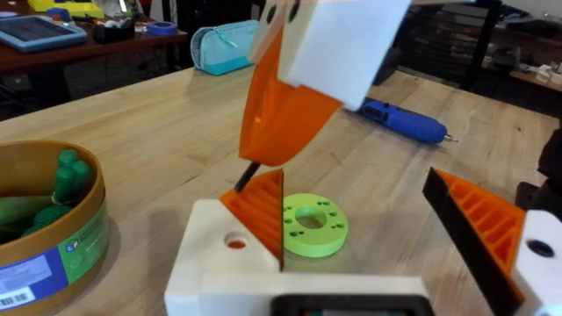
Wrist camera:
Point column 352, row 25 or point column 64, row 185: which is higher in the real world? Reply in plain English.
Point column 352, row 25 is higher.

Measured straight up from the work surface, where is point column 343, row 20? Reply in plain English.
It's 10 inches up.

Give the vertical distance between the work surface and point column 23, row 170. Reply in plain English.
Its height is 3 inches.

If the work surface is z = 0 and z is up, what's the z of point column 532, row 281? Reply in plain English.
Its height is 9 inches.

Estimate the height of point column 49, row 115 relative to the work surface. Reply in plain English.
It's 0 inches up.

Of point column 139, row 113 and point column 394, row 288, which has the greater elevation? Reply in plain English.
It's point column 394, row 288.

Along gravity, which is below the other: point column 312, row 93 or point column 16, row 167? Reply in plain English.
Point column 16, row 167 is lower.

